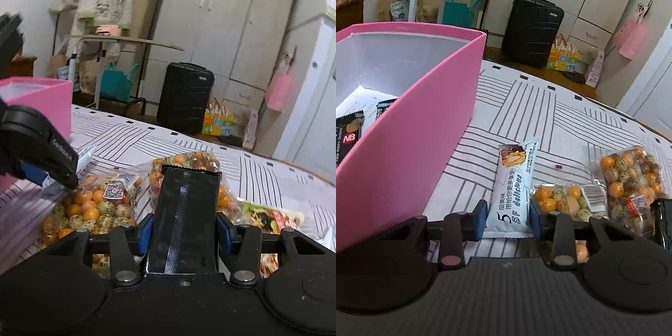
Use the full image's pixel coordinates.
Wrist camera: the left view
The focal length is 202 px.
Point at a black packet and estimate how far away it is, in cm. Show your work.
Location: (187, 209)
Edges: (153, 219), (214, 223)
Span in the image = sqrt((214 - 153)^2 + (223 - 219)^2) = 61 px
True span ≈ 4.0 cm
Depth = focal length * true span / span in the image = 202 * 4.0 / 61 = 13.2 cm
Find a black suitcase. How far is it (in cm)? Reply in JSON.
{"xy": [185, 98], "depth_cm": 145.6}
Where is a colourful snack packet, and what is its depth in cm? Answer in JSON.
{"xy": [274, 217], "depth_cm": 19.7}
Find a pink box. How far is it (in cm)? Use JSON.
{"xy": [44, 104], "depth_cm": 21.8}
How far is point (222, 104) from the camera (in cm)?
167.0
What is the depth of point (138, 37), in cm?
144.7
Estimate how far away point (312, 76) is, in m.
0.888
